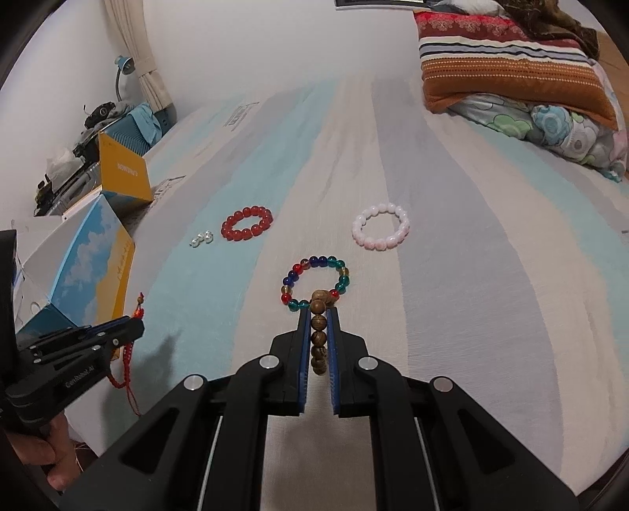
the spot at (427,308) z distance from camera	19.6 cm
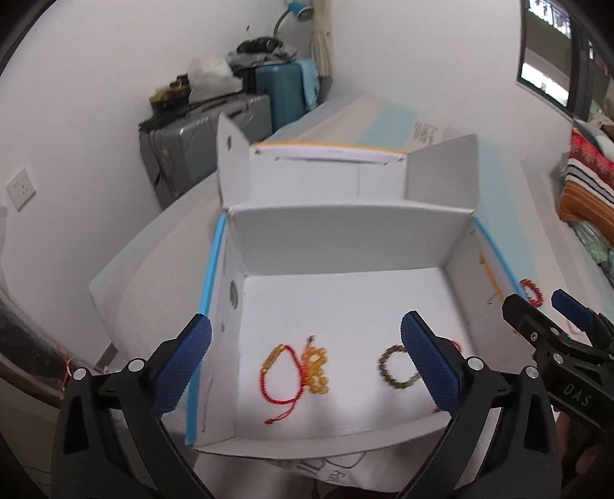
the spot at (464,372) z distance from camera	6.1 cm
